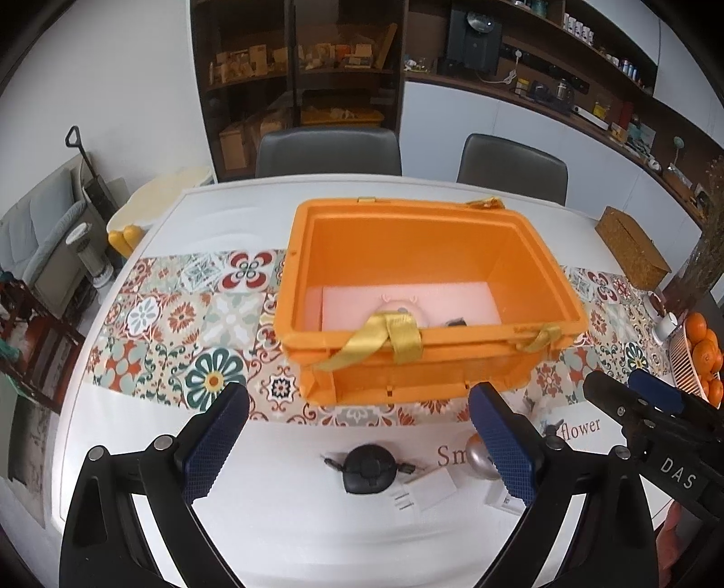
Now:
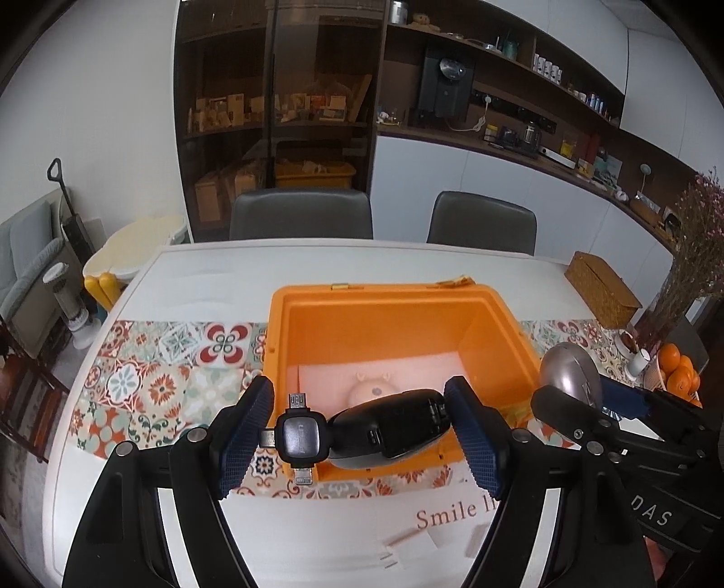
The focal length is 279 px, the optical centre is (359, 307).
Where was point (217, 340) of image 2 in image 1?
[240, 267]
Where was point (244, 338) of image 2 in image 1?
[268, 263]
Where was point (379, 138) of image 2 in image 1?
[407, 84]
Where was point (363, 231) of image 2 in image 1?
[391, 168]
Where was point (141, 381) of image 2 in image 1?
[161, 311]
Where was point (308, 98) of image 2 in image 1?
[333, 48]
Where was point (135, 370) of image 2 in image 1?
[155, 302]
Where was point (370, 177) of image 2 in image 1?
[398, 122]
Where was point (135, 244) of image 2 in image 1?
[160, 197]
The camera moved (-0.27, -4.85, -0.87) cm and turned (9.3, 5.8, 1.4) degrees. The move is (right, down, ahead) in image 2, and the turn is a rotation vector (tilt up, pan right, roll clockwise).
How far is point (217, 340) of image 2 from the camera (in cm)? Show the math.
Match in image 1: (240, 267)
Lens distortion: too large to triangulate
Depth ≈ 43.3 cm
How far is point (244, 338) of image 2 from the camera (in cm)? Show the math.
Match in image 1: (268, 263)
Lens distortion: too large to triangulate
Depth ≈ 44.4 cm
